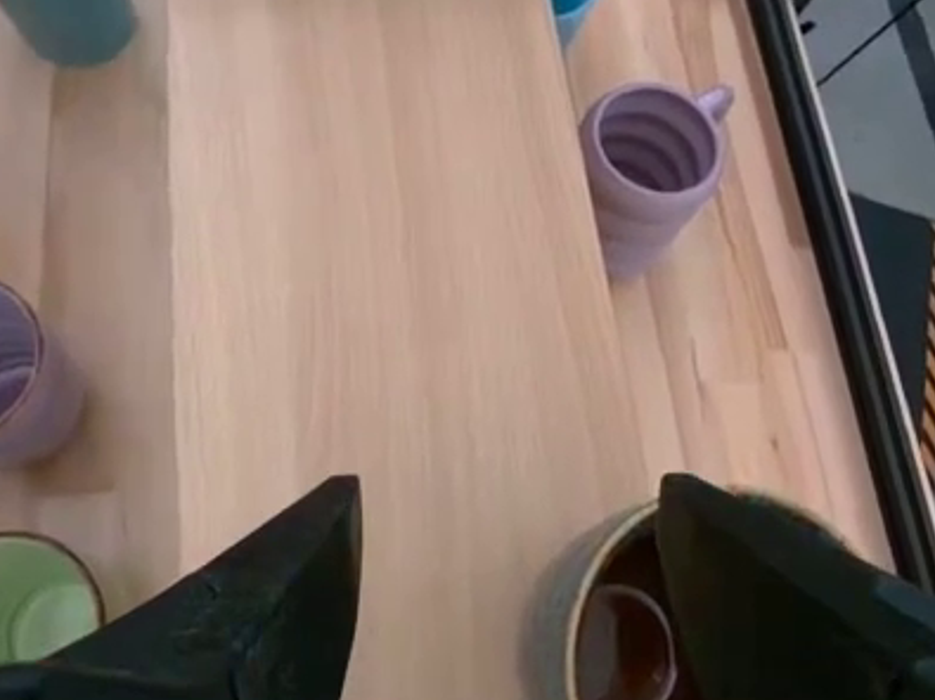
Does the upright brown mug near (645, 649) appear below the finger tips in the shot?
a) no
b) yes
b) yes
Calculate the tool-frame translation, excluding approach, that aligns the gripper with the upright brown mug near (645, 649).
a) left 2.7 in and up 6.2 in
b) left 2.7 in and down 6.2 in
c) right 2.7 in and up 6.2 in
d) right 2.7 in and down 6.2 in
d) right 2.7 in and down 6.2 in
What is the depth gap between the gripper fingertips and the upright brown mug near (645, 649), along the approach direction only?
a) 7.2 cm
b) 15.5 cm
b) 15.5 cm
